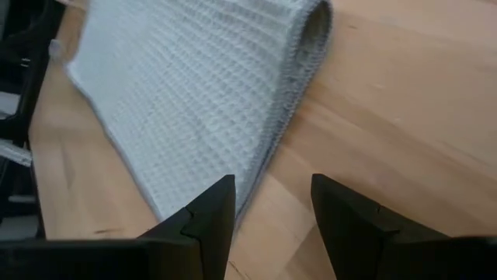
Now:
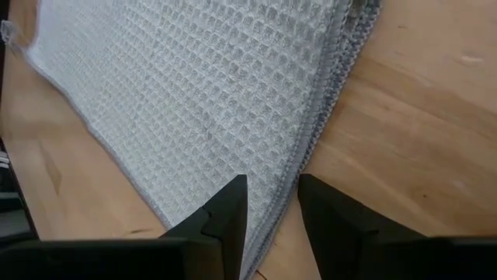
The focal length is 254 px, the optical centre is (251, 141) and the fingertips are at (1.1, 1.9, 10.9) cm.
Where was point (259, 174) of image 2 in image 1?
[233, 169]
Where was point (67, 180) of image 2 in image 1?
[80, 177]
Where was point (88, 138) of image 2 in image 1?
[104, 140]
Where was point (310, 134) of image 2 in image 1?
[270, 136]
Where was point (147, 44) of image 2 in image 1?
[162, 64]
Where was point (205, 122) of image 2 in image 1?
[197, 127]
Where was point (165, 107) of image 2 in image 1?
[169, 115]
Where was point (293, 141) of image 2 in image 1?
[258, 142]
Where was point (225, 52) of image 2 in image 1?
[219, 73]
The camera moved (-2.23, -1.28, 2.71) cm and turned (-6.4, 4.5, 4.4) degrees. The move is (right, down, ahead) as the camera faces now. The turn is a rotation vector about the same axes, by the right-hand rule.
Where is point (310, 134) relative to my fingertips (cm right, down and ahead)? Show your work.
Match in image 1: (270, 136)
Lens distortion: small
Corrected for the turn = (270, 136) rotated by (6.4, -4.5, -4.4) degrees = (249, 107)
Shift in x = 249 - 310 = -61 px
Pixels from centre = 249 - 251 = -2 px
Depth = (focal length · move right - pixels from centre · move ahead) / shift = (254 · (-2.23) - (-2) · 2.71) / (-61) = (-566.42 - (-5.42)) / (-61) = -561 / (-61) = 9.2 cm
Right of the camera = (x - centre x) · depth / focal length = (310 - 251) · 9.2 / 254 = 2.1 cm
Down from the camera = (y - centre y) · depth / focal length = (134 - 141) · 9.2 / 254 = -0.3 cm
Offset = (right, down, depth) - fingertips = (2.1, -0.3, 9.2) - (1.1, 1.9, 10.9) = (1.0, -2.2, -1.7) cm
Between the fingers? no
